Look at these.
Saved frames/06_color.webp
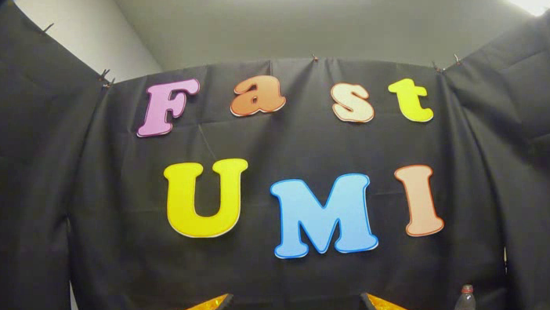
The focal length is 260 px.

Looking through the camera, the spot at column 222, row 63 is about 4ft away.
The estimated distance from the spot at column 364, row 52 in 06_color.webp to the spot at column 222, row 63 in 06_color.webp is 6ft.
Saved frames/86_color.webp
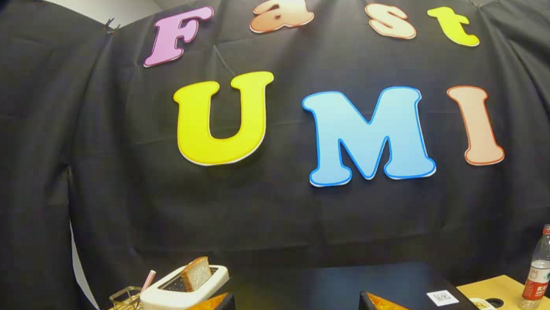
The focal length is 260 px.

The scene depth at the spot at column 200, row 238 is 2ft.
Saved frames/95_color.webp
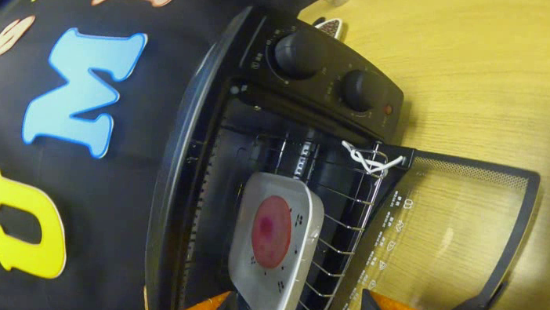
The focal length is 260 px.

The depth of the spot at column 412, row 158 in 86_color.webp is 2ft.
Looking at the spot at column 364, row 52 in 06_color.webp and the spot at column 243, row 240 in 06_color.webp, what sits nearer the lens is the spot at column 243, row 240 in 06_color.webp.
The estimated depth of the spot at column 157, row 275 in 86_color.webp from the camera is 2ft.
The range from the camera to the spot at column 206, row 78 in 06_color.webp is 4ft.
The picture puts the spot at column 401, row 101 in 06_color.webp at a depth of 4ft.
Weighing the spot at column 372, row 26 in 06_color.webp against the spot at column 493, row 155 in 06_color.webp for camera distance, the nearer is the spot at column 493, row 155 in 06_color.webp.
